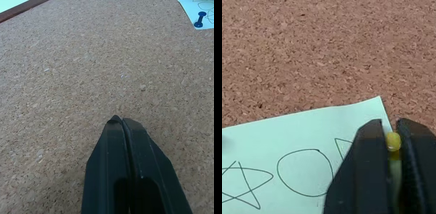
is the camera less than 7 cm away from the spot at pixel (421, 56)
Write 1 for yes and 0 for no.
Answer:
0
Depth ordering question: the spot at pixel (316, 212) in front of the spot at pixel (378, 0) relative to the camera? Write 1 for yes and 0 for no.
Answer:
1
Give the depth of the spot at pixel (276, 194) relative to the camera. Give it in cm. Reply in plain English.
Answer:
I'd estimate 9.4 cm.
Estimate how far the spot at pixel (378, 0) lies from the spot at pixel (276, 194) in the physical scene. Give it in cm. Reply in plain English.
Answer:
The distance is about 11.6 cm.
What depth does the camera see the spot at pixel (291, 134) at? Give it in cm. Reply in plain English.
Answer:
Its depth is about 10.6 cm.
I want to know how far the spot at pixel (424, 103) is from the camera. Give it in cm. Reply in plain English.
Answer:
Roughly 11.4 cm from the viewpoint.
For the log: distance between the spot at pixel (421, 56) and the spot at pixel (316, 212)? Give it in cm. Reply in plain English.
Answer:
That's roughly 8.4 cm.
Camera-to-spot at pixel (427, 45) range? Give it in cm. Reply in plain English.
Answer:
Roughly 13.4 cm from the viewpoint.
